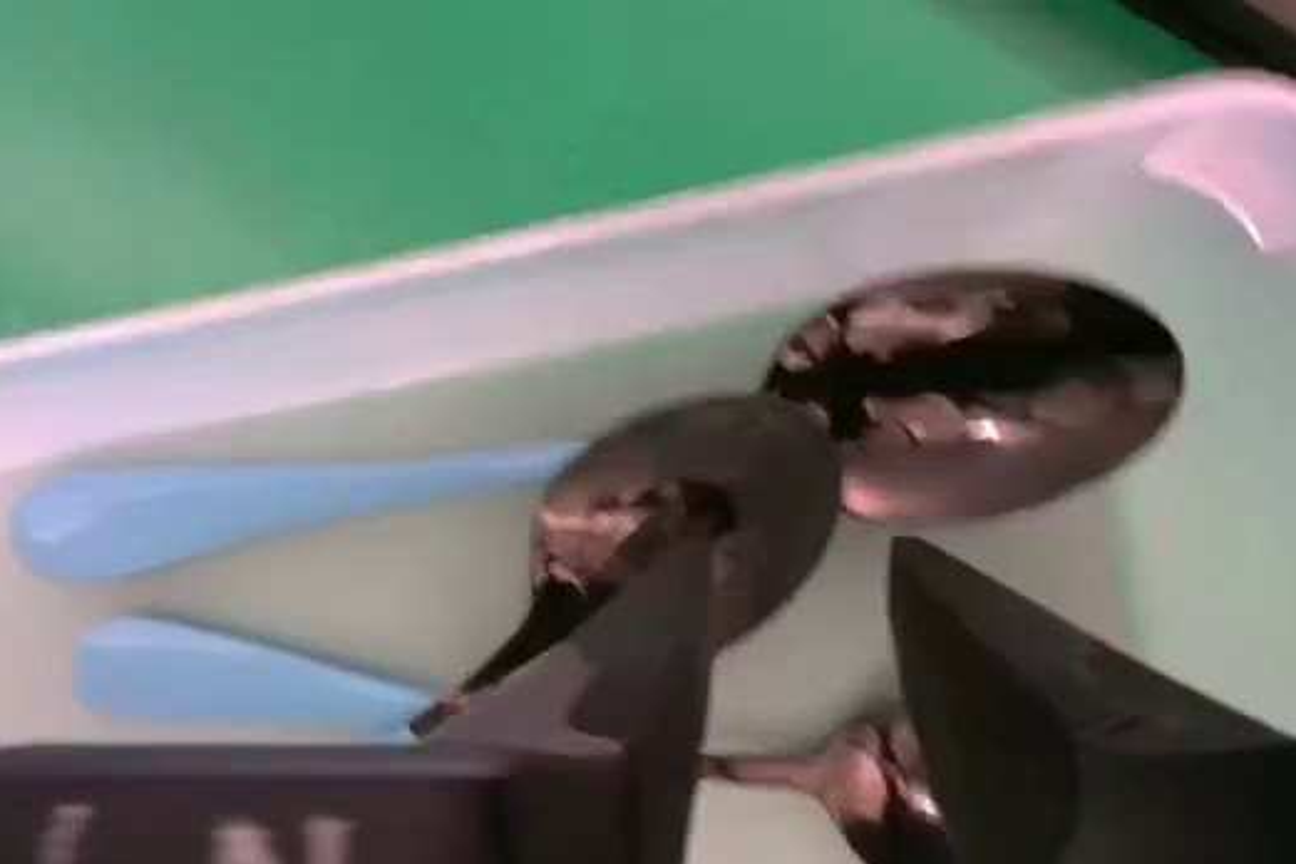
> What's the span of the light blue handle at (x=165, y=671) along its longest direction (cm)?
6.8 centimeters
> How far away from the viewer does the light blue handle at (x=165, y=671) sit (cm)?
15.9 centimeters
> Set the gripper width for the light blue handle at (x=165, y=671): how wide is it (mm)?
16 millimeters
